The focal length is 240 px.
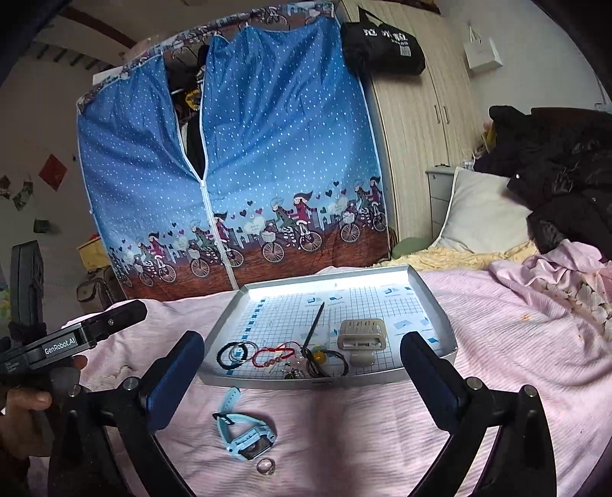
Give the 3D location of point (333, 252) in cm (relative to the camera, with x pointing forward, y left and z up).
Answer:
(106.9, -14.2, 6.5)

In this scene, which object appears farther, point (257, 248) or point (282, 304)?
point (257, 248)

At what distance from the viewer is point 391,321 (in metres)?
0.340

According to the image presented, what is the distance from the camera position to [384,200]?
3.469 ft

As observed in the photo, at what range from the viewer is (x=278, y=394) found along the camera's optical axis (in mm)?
265

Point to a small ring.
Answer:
(265, 467)

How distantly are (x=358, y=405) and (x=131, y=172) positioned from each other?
126.7 cm

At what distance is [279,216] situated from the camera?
968mm

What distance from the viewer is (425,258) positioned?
1.936 feet

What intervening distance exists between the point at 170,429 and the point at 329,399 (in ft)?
0.728

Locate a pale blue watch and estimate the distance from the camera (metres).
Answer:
(244, 434), 0.199 metres

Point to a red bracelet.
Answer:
(274, 353)

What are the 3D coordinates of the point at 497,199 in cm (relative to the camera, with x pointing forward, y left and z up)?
(49.9, -58.2, 19.9)

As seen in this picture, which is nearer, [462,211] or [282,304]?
[282,304]

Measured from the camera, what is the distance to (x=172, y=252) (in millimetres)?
1013

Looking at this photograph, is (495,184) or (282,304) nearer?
(282,304)

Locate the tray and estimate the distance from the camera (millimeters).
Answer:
(328, 382), 245 millimeters

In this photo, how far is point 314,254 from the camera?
105.8cm

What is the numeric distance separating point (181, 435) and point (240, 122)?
3.473 feet

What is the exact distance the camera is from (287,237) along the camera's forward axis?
3.311 feet

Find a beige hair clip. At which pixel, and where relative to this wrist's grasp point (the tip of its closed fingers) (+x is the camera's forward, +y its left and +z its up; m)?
(362, 337), offset (0.139, -0.071, -0.049)

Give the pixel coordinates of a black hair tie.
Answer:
(229, 353)

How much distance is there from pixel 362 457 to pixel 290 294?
35.2cm
